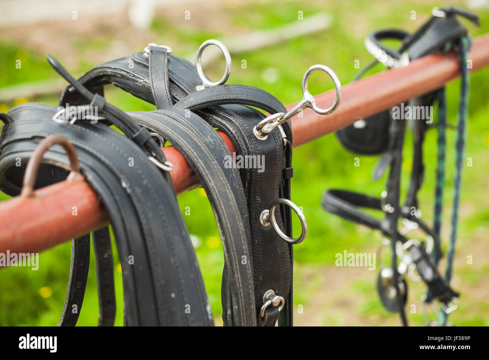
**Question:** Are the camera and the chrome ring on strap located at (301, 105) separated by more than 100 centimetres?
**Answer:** No

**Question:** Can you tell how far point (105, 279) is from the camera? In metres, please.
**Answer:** 0.809 metres

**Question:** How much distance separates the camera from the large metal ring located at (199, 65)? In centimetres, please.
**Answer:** 89.6 centimetres

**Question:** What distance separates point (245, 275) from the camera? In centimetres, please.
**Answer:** 77.2 centimetres

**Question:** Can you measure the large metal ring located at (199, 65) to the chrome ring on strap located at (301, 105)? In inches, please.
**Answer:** 6.2 inches

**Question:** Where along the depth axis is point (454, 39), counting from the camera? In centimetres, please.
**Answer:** 127.9 centimetres

